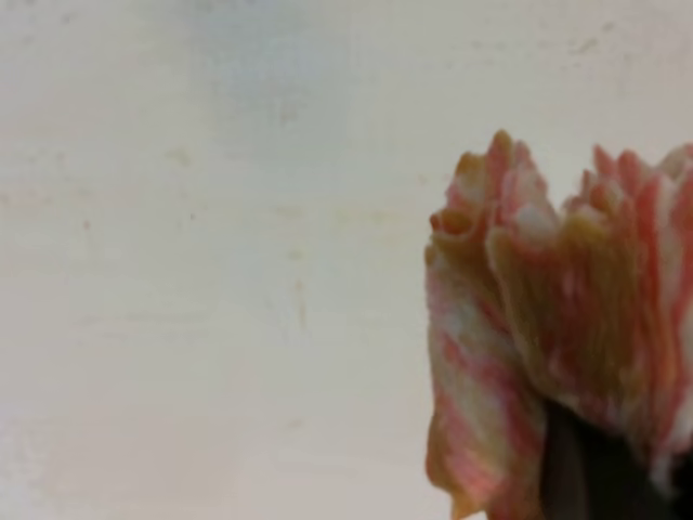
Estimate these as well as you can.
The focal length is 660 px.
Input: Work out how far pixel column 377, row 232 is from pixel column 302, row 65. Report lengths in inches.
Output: Approx. 3.0 in.
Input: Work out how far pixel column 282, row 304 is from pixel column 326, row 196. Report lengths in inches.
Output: Approx. 2.0 in.
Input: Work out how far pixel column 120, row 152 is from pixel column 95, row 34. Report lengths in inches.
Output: Approx. 1.9 in.
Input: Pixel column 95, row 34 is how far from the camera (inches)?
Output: Approx. 10.6 in.
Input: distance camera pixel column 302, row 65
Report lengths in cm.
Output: Approx. 27.4 cm.
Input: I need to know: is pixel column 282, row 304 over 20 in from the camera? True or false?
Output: False.
